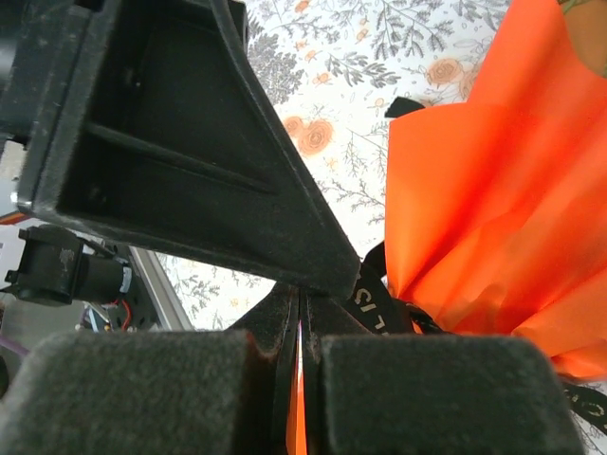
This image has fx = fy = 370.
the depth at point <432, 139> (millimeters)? 255 mm.
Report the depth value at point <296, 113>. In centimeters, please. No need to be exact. Approximately 44 cm.
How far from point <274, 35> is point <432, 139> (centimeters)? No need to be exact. About 35 cm apart.
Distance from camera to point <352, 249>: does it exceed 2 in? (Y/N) Y
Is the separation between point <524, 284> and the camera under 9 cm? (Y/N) N
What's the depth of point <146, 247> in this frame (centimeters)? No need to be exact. That's 9 cm.
